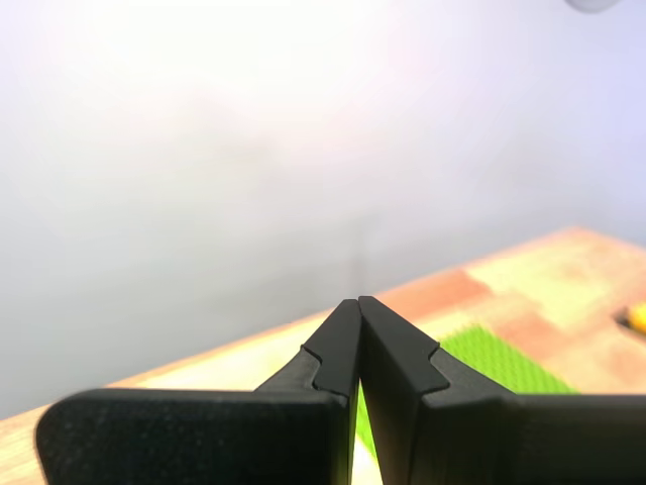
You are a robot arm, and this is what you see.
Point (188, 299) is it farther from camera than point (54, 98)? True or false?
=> True.
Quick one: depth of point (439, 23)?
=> Roughly 43.7 inches.
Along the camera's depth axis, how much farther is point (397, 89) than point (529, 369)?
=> 25.3 inches farther.
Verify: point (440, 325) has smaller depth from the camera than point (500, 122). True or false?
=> True.
